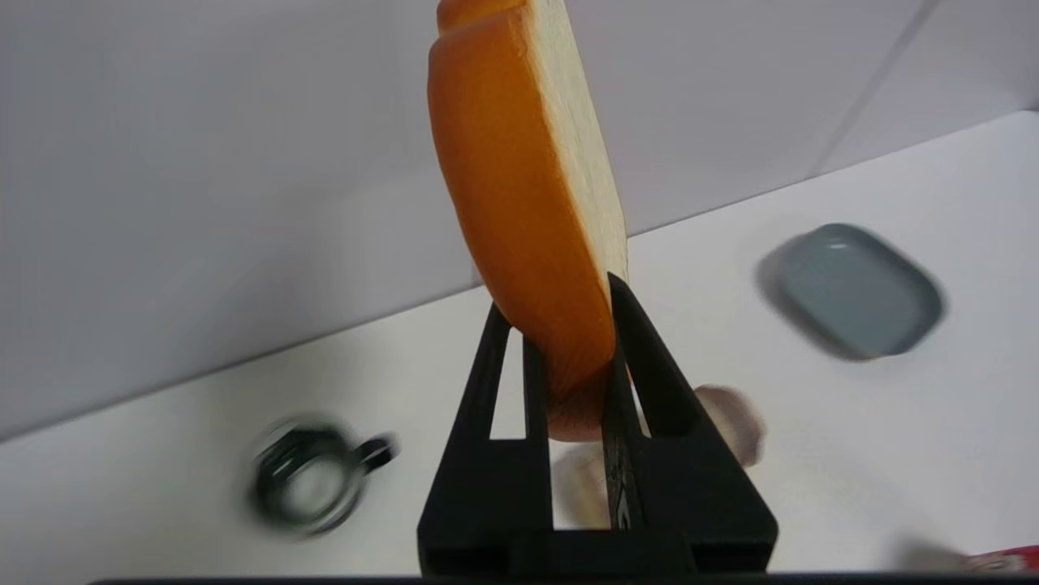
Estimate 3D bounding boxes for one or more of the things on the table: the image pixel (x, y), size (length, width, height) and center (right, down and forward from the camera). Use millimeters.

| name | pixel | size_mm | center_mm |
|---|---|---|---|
| gray plastic tray | [868, 299] | [132, 121, 17] | [319, -2, 494] |

